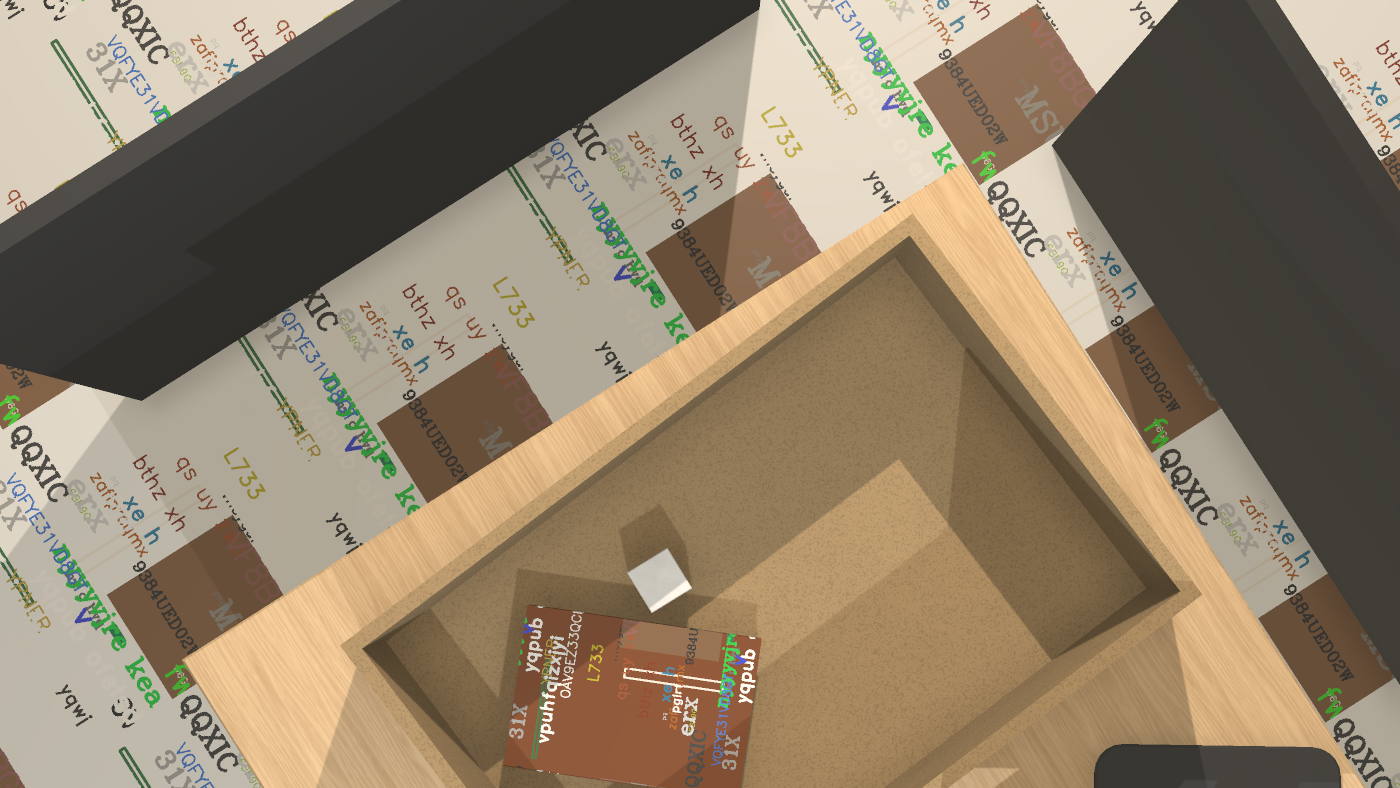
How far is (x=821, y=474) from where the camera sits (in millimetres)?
3062

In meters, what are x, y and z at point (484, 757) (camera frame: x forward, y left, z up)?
(3.051, 0.193, -0.326)

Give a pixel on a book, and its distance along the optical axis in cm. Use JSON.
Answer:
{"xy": [631, 700], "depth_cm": 301.8}

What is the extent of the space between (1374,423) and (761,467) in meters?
0.603

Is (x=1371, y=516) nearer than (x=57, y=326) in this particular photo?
No

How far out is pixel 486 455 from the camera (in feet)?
13.020

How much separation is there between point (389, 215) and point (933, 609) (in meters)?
0.981

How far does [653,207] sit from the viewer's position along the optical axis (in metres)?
3.982

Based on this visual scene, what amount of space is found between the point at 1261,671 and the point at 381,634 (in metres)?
0.800

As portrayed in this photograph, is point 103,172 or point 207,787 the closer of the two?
point 103,172

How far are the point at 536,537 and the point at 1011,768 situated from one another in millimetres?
474

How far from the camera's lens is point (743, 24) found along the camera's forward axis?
3991 mm

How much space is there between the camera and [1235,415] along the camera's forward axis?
3910mm

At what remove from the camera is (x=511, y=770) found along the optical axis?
10.008ft

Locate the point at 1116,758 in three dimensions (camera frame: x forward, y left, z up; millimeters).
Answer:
(3044, -372, -326)

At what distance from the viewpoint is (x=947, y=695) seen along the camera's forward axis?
305.4 centimetres

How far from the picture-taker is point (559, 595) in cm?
305.8

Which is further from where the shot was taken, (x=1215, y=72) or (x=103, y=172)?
(x=1215, y=72)
